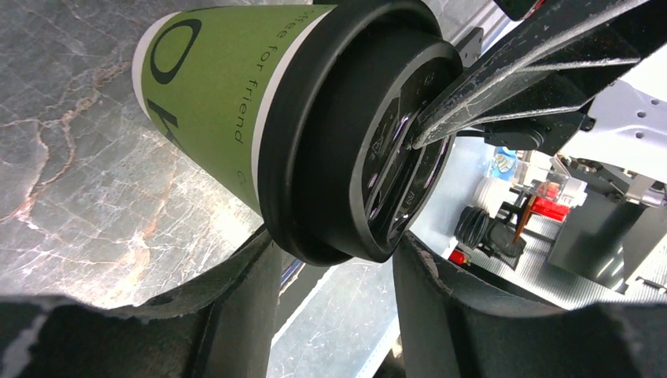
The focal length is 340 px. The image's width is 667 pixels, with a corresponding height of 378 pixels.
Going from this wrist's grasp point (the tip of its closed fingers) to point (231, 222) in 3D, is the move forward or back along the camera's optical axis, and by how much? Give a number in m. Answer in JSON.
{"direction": "forward", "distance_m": 0.075}

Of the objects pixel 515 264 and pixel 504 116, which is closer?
pixel 504 116

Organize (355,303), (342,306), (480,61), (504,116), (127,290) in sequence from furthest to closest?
(355,303), (342,306), (127,290), (504,116), (480,61)

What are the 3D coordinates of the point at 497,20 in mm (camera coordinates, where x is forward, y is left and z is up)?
(475, -223, 239)

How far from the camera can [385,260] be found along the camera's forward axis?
0.355 feet

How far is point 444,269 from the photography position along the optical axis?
9.5 centimetres

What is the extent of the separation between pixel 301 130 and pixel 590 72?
0.11 m

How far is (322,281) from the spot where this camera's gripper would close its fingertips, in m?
0.22

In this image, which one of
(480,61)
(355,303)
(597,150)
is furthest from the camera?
(355,303)

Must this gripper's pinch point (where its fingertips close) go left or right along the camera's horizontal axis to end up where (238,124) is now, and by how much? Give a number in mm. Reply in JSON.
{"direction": "left", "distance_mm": 26}

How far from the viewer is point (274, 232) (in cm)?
9.5

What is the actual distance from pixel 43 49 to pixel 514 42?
0.509 feet

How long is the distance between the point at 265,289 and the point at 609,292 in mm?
4468

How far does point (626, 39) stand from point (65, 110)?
203 mm

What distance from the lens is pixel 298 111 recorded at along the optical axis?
81mm

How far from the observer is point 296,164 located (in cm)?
8.8

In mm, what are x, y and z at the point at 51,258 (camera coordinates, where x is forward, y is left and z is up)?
(148, 126, -30)

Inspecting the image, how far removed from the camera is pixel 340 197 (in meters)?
0.08

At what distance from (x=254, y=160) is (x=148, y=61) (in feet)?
0.26

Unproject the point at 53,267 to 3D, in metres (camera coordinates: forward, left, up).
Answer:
(0.150, 0.127, -0.034)

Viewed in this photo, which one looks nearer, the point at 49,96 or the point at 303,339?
the point at 49,96

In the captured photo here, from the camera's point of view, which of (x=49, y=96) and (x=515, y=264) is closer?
(x=49, y=96)

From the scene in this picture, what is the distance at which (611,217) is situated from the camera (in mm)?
3388

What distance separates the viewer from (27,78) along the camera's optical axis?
0.392 ft

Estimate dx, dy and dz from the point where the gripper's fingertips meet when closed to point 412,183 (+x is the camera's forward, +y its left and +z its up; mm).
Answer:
(-32, -27, 21)

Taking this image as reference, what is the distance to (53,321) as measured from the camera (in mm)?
32

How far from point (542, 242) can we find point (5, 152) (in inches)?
171.08
